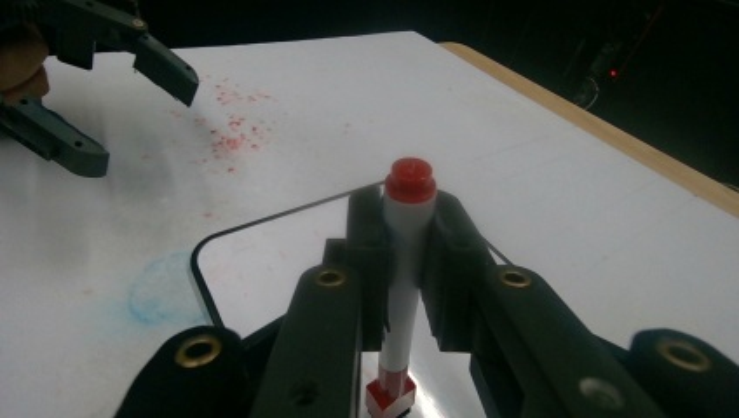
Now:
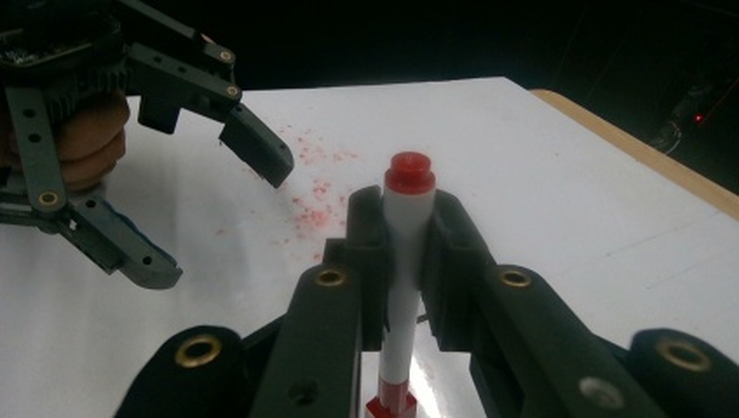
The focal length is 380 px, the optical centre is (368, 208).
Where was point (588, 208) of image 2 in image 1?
[467, 128]
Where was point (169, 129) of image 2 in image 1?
[88, 65]
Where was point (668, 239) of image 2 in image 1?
[527, 147]
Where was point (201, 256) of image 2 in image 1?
[129, 174]
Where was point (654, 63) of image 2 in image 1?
[569, 23]
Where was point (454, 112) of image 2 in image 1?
[361, 60]
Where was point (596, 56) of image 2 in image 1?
[517, 17]
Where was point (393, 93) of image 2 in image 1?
[307, 46]
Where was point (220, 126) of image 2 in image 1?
[142, 77]
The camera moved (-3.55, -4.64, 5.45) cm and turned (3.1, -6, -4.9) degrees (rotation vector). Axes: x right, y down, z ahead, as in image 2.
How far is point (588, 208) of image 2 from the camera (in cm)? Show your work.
Same point in image 1: (467, 128)
Lens distortion: small
Corrected for the turn = (467, 128) rotated by (-3.1, 6, 4.9) degrees = (516, 158)
Parallax in x = 516 − 588 = -72 px
Pixels from centre = 516 − 368 = 148 px
Depth = (focal length × move right − pixels from centre × move ahead) / parallax = (380 × (-3.55) − 148 × 5.45) / (-72) = (-1349 − 806.6) / (-72) = -2155.6 / (-72) = 29.9 cm
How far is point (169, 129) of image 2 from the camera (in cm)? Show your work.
Same point in image 1: (88, 65)
Lens distortion: small
Corrected for the turn = (88, 65) rotated by (-3.1, 6, 4.9) degrees = (161, 77)
Parallax in y = 77 − 129 = -52 px
Pixels from centre = 77 − 208 = -131 px
Depth = (focal length × move down − pixels from centre × move ahead) / parallax = (380 × (-4.64) − (-131) × 5.45) / (-52) = (-1763.2 − (-713.95)) / (-52) = -1049.25 / (-52) = 20.2 cm
